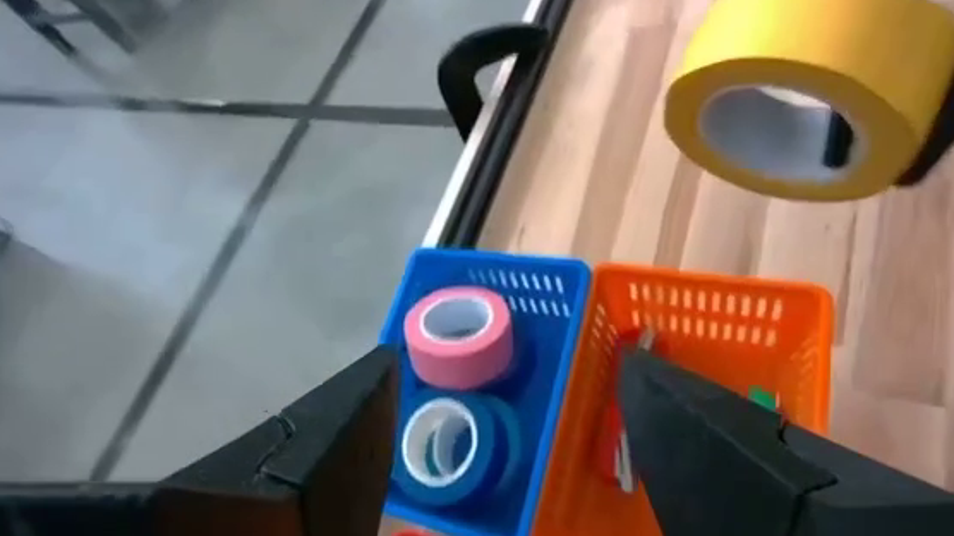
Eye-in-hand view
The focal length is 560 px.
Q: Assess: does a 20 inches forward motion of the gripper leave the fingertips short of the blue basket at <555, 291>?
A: No.
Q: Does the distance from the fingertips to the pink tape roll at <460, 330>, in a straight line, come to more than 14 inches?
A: No.
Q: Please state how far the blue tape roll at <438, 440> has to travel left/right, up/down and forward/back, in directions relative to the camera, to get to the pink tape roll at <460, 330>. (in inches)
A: right: 0.5, then up: 2.2, then forward: 1.4
